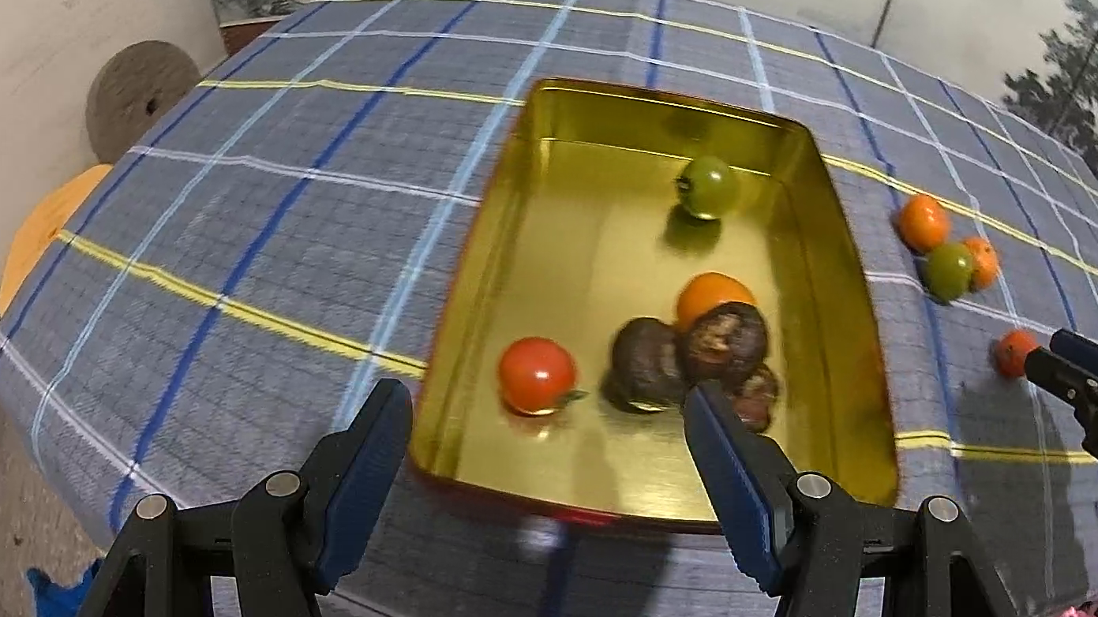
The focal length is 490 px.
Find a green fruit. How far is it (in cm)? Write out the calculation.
Location: (708, 185)
Edges: (685, 166), (729, 210)
Size in the image = √((729 - 685)² + (210 - 166)²) = 62 px
True size ≈ 3.5 cm
Depth = focal length · true size / size in the image = 490 · 3.5 / 62 = 27.7 cm
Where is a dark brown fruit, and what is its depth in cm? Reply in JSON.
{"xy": [725, 345], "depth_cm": 17.1}
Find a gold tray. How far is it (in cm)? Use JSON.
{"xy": [576, 246], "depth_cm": 25.8}
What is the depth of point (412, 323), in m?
0.226
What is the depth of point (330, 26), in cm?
46.3
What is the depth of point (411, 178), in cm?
29.2
